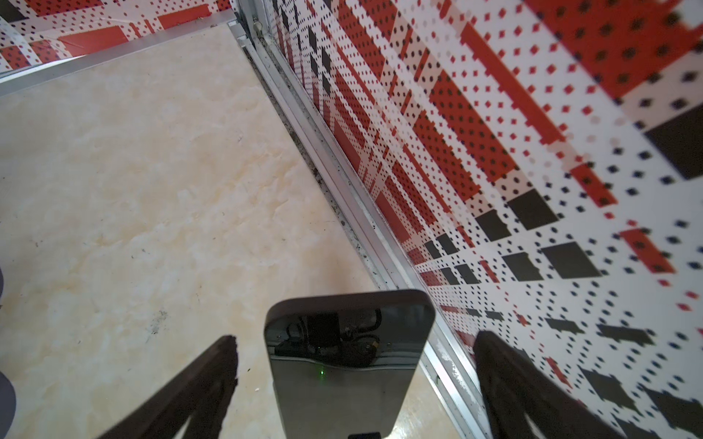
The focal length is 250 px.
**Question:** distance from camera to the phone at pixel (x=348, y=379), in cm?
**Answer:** 12.0 centimeters.

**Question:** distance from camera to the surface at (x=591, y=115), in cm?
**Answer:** 9.4 centimeters.

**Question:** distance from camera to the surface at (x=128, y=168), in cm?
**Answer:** 27.2 centimeters.

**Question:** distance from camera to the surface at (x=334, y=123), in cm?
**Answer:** 34.2 centimeters.

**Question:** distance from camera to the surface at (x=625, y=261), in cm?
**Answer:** 10.7 centimeters.

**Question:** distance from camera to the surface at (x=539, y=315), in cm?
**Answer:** 16.8 centimeters.

